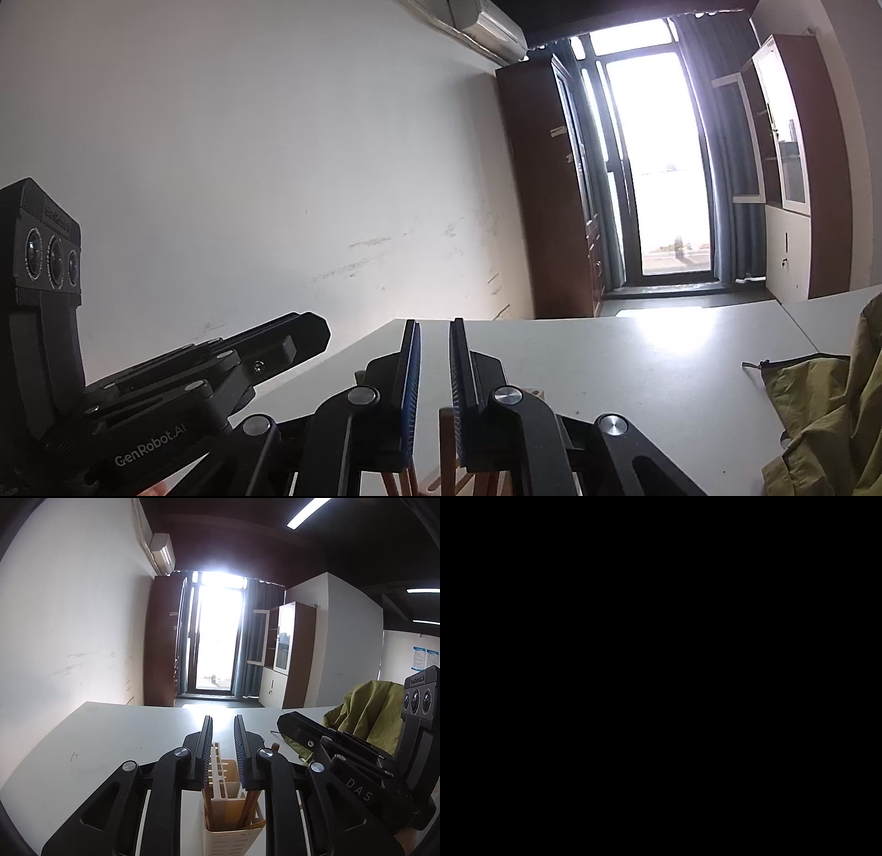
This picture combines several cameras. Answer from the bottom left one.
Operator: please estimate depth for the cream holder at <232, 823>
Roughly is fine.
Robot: 19 cm
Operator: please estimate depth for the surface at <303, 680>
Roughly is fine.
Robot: 225 cm
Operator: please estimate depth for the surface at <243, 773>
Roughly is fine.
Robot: 8 cm
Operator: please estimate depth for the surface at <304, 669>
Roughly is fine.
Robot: 221 cm
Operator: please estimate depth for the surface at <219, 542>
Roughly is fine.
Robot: 198 cm
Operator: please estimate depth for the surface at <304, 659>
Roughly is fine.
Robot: 218 cm
